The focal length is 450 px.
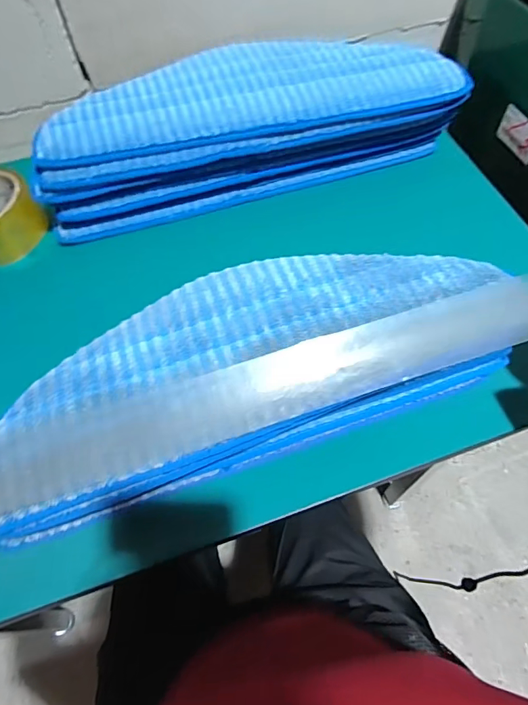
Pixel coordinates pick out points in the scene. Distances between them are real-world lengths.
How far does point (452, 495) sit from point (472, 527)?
0.287 ft

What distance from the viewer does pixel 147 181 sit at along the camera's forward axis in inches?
21.72

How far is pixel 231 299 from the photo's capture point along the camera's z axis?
1.356ft

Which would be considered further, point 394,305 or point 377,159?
point 377,159

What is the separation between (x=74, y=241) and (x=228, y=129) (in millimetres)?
232

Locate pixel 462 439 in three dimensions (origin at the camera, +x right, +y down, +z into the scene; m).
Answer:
(0.204, 0.091, 0.447)

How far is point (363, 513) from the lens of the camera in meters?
1.069

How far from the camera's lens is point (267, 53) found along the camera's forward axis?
23.29 inches

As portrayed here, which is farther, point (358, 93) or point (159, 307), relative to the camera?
point (358, 93)

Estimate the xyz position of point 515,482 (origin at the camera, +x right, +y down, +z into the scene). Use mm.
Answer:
(644, 335, 1105)

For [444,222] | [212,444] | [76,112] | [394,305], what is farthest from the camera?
[444,222]

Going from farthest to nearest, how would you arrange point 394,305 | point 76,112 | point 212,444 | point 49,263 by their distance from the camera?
point 49,263 → point 76,112 → point 394,305 → point 212,444

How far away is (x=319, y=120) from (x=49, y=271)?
38.9cm

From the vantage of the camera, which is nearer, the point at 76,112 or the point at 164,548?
the point at 164,548

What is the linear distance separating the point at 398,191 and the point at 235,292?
41.4 centimetres

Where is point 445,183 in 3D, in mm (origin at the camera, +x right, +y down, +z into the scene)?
(263, -242, 665)

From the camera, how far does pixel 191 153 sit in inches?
21.05

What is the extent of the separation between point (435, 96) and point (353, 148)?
10.7cm

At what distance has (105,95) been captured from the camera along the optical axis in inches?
21.88

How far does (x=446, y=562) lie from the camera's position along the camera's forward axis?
3.322 ft

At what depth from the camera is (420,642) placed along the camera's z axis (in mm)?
397

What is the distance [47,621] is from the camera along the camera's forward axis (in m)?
0.955

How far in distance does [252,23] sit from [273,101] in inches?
7.91
